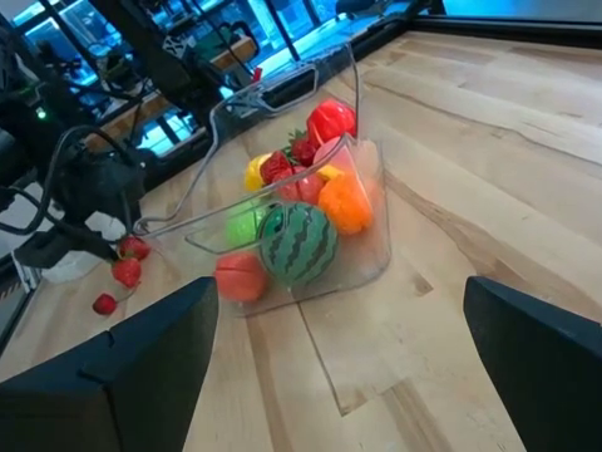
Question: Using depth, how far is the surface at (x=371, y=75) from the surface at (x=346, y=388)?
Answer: 20.0 inches.

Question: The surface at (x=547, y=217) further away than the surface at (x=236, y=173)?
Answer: No.

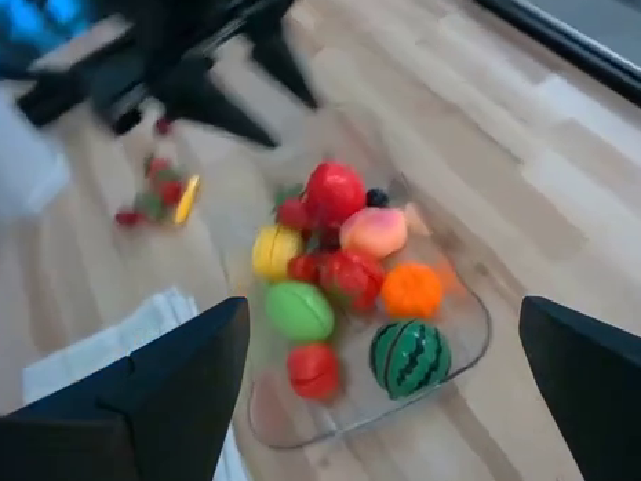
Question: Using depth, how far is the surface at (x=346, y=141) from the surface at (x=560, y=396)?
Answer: 17.9 inches.

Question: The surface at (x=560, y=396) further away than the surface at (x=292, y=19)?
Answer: No.

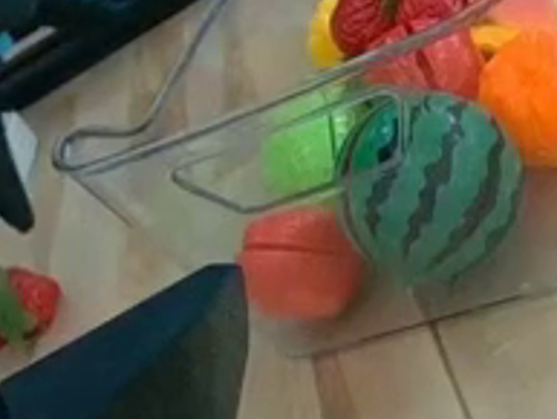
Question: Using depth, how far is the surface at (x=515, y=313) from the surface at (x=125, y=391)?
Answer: 9.3 inches.

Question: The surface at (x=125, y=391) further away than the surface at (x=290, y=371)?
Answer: No.

